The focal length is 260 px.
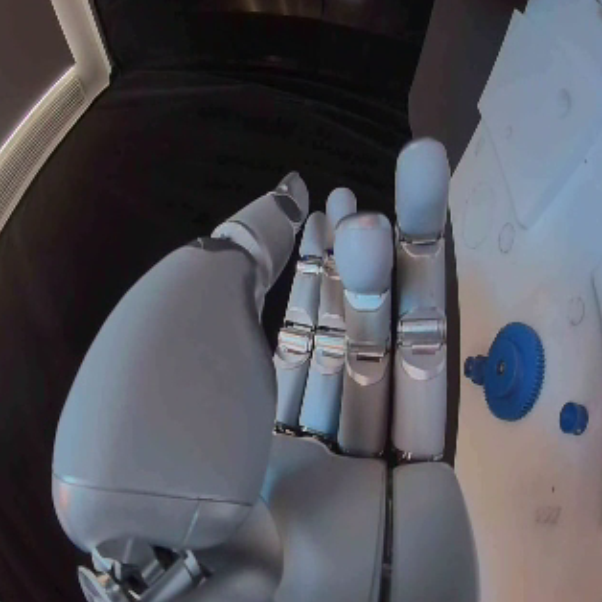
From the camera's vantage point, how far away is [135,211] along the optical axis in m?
0.725

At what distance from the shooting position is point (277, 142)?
86.3 cm

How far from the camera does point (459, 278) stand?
316mm

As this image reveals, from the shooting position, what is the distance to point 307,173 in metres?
0.828

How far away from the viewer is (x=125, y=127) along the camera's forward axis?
0.854 metres

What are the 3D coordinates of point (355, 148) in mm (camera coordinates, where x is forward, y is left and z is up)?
(894, -214, 440)

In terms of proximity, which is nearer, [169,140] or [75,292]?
[75,292]

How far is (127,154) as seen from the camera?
804 millimetres

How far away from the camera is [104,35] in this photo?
31.78 inches

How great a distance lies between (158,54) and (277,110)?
73.7cm

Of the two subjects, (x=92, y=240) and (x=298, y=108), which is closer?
(x=92, y=240)

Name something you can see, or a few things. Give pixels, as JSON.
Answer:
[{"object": "blue gear", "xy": [512, 369]}]

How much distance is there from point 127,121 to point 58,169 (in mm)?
376

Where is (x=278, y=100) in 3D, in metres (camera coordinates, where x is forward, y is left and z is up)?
(0.943, 0.067, 0.655)

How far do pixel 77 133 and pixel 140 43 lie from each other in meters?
0.503

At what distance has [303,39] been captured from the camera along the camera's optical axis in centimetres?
87.4

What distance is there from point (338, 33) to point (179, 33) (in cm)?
73.6

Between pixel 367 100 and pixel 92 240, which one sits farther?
pixel 367 100
